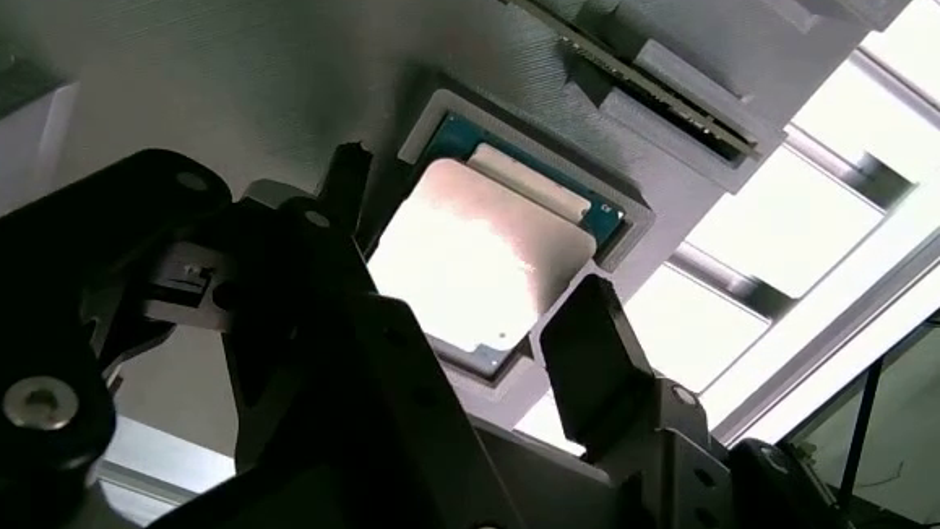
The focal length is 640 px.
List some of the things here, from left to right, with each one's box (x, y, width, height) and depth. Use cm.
gray rectangular block: [570, 58, 191, 135], 12.2 cm
gray rectangular block: [597, 5, 189, 152], 11.3 cm

